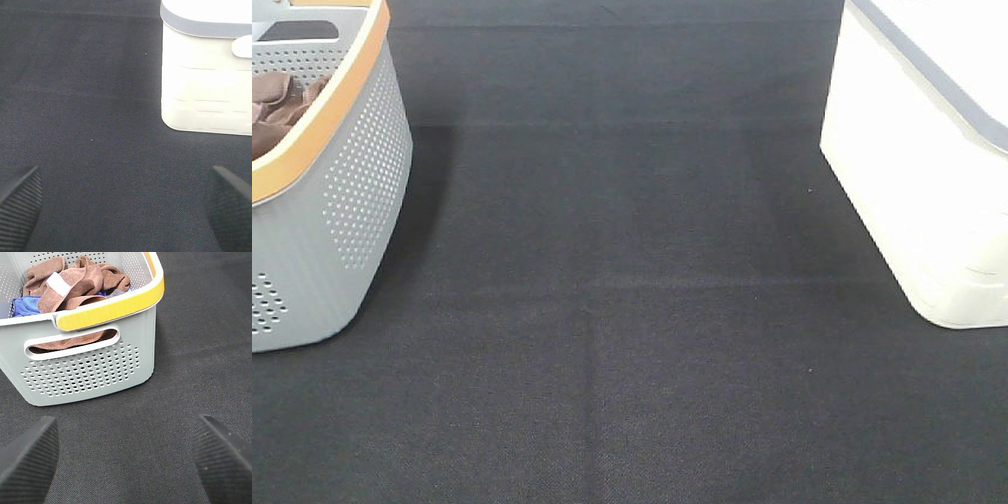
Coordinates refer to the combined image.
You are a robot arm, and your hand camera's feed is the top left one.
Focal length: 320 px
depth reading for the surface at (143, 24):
56.3 centimetres.
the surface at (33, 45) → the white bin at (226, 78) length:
33.8 centimetres.
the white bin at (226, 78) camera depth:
30.7 centimetres.
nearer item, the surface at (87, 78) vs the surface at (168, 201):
The surface at (168, 201).
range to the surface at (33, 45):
52.2 centimetres.
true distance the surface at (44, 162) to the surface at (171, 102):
16.1 centimetres.
